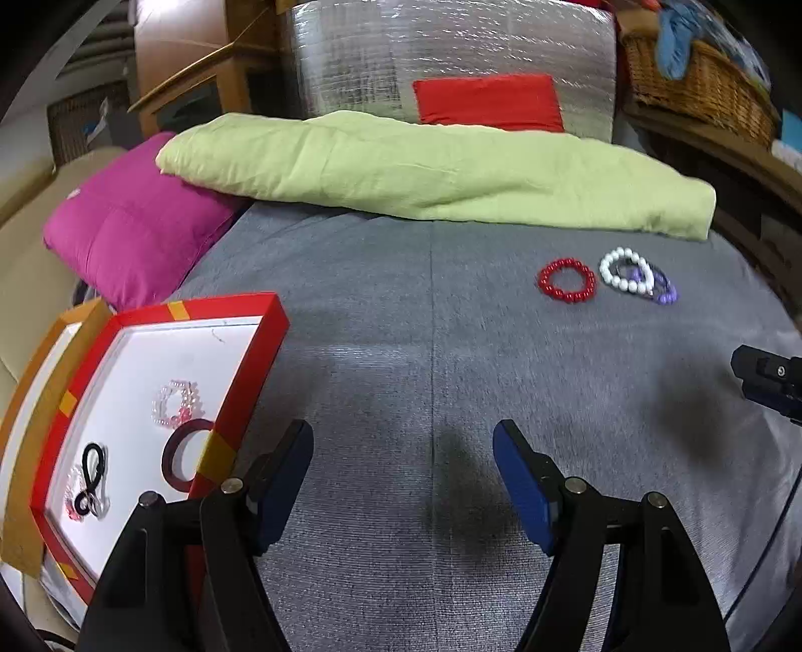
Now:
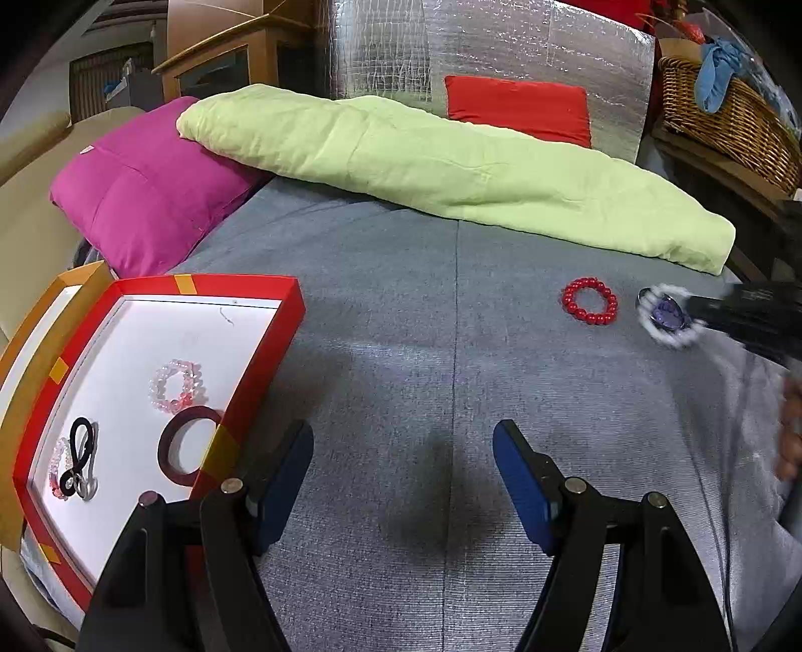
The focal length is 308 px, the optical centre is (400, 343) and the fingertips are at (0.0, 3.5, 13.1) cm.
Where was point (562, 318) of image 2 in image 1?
[539, 300]
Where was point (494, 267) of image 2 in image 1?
[469, 260]
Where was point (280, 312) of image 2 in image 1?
[262, 326]
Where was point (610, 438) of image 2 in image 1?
[596, 411]
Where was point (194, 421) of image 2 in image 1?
[193, 433]
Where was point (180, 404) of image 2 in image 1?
[180, 419]
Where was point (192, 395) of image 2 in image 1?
[190, 410]
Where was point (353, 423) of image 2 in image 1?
[337, 420]
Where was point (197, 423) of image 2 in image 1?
[197, 434]
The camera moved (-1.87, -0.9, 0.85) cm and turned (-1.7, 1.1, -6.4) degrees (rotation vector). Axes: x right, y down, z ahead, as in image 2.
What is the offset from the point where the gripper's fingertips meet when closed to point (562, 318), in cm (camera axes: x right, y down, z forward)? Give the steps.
Match in image 1: (539, 300)
Lens distortion: too large to triangulate
Depth ≈ 22.4 cm
Right of the camera ≈ 13.1 cm
Down from the camera ≈ -2.1 cm
Offset = (right, down, depth) − fingertips = (13.1, -2.1, 22.4) − (0.0, 3.5, 13.1) = (13.1, -5.6, 9.3) cm
Between the fingers? no
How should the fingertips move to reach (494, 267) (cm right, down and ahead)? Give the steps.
Match in image 1: (469, 260)
Lens distortion: too large to triangulate
Depth ≈ 27.1 cm
Right of the camera ≈ 8.7 cm
Down from the camera ≈ -7.1 cm
Offset = (right, down, depth) − fingertips = (8.7, -7.1, 27.1) − (0.0, 3.5, 13.1) = (8.7, -10.6, 14.0) cm
Between the fingers? no
